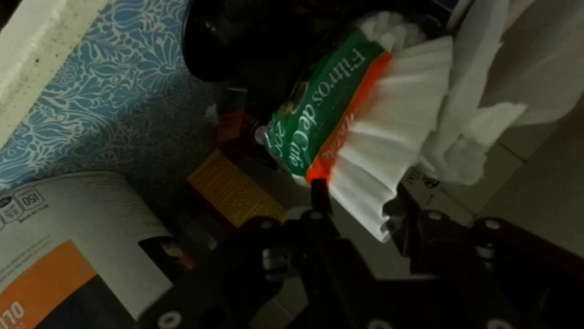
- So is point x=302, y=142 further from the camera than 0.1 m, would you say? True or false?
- True
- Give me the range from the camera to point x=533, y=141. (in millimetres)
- 366 mm
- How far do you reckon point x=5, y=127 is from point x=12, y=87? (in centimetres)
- 2.4 cm
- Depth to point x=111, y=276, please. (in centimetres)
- 18.9 cm
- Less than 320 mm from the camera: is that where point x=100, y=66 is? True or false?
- True
